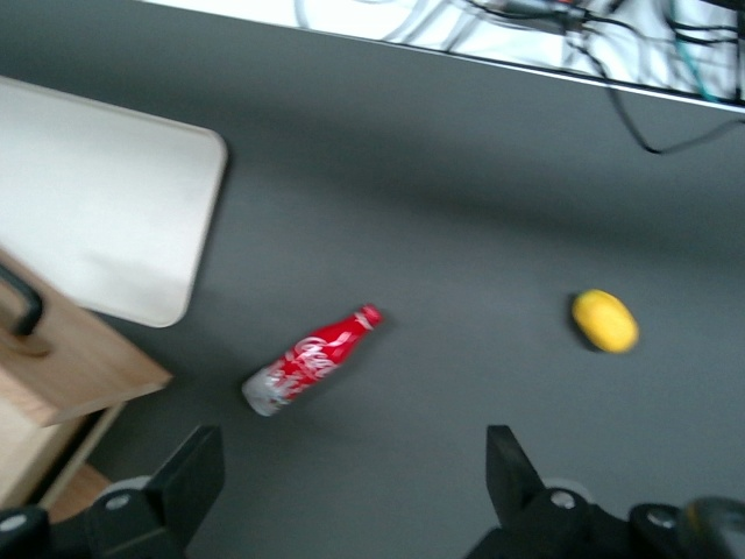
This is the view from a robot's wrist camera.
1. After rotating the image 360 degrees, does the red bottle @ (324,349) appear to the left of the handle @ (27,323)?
no
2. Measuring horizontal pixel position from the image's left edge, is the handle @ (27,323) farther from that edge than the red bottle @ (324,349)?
no
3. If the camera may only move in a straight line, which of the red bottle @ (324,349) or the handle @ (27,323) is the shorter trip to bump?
the handle
